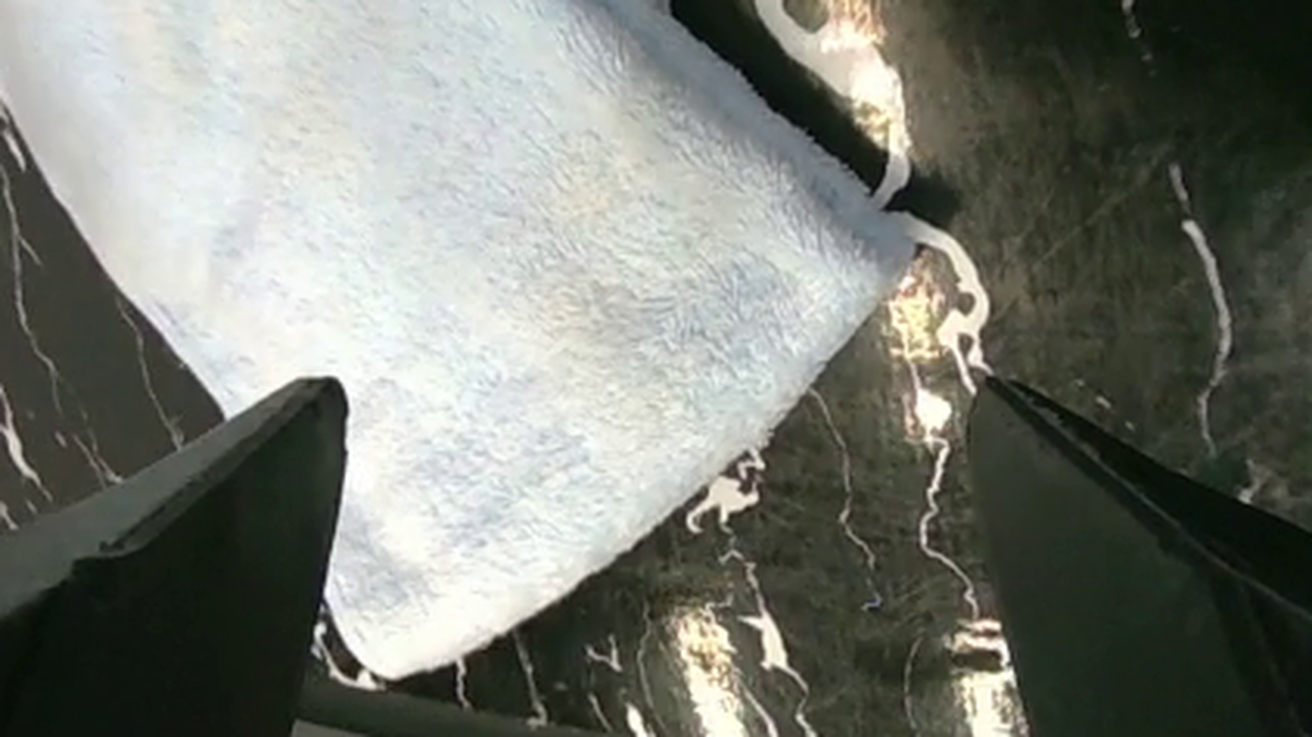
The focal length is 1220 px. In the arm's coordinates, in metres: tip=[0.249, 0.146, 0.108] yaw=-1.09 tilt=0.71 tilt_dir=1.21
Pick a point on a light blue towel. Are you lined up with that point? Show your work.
Light blue towel: at (362, 113)
Going straight down, the gripper lands at: (910, 196)
Gap right in the image ≈ -0.116 m
Gap up in the image ≈ 0.007 m
Image right, in the arm's axes = (cos(yaw), sin(yaw)) = (cos(-1.09), sin(-1.09)) = (0.462, -0.887)
Image up, in the arm's axes = (-sin(yaw), cos(yaw)) = (0.887, 0.462)
Move = gap right × image right + gap up × image up = -0.116 × (0.462, -0.887) + 0.007 × (0.887, 0.462) = (-0.047, 0.106) m
Target = tip + move = (0.249, 0.146) + (-0.047, 0.106) = (0.202, 0.252) m
Length of the move = √((-0.047)² + 0.106²) = 0.116 m
Lined up (within 0.02 m)? 0.116 ≥ 0.02, so no
